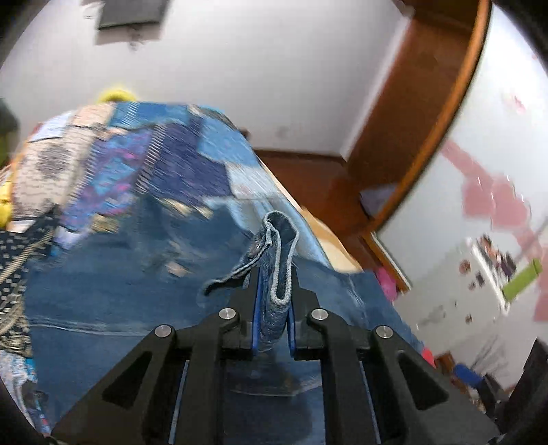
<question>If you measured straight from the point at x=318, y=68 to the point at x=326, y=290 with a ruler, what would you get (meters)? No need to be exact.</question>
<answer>Roughly 1.66 m.</answer>
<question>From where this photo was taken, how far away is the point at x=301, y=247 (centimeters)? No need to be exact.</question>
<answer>I'd estimate 37 cm.</answer>
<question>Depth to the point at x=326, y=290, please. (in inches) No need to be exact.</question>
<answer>Its depth is about 12 in.</answer>
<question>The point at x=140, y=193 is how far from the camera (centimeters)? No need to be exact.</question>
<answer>Somewhere near 33 cm.</answer>
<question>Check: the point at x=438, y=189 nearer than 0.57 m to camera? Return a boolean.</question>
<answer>False</answer>
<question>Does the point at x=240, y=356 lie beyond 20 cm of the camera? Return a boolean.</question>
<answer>False</answer>
